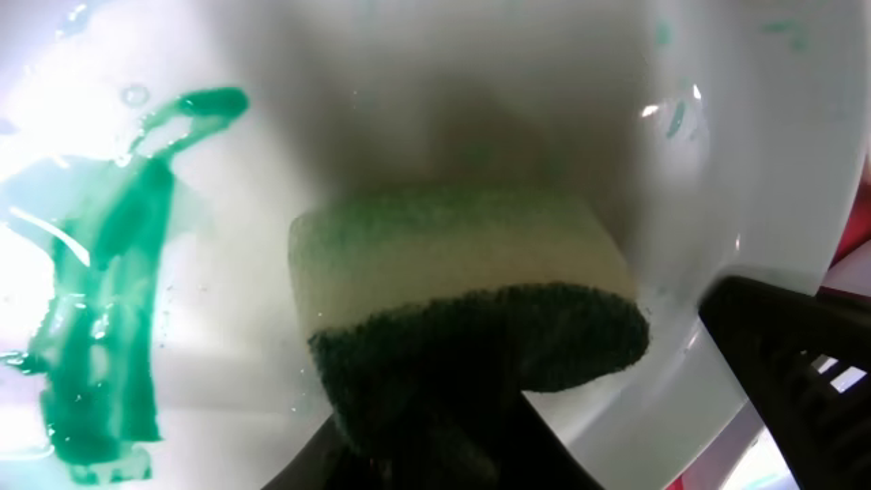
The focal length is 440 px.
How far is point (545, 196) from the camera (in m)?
0.083
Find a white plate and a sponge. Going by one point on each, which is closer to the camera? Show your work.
White plate: pixel (667, 106), depth ≈ 8.8 cm
Sponge: pixel (464, 286), depth ≈ 5.7 cm
Compare the depths: 5.7 < 8.8
Answer: sponge
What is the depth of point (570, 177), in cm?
8.8
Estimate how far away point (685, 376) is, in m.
0.131
